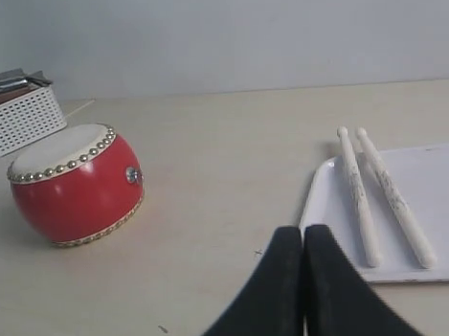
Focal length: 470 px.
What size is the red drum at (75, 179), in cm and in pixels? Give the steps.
True size ≈ 13.8 cm
Endpoints: (53, 135), (104, 236)
Size in pixels = √((104 - 53)² + (236 - 135)²) = 113 px
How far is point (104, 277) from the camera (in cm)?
48.4
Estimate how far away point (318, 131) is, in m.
0.64
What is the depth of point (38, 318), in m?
0.45
